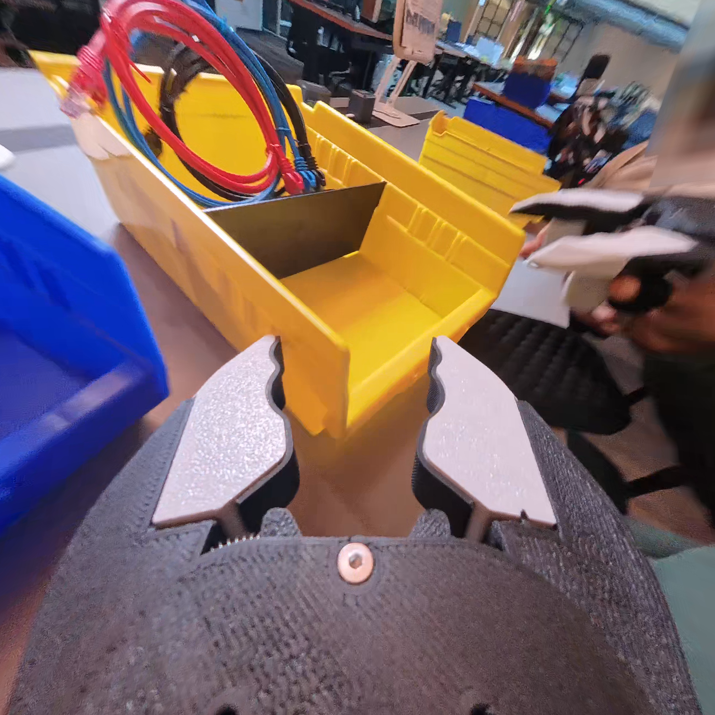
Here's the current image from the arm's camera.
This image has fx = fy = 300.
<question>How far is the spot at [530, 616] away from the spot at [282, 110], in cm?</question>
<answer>About 30.7 centimetres.</answer>
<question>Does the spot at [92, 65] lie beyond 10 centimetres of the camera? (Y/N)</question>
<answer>Y.</answer>
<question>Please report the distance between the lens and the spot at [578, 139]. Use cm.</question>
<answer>The camera is 71.7 centimetres from the spot at [578, 139].</answer>
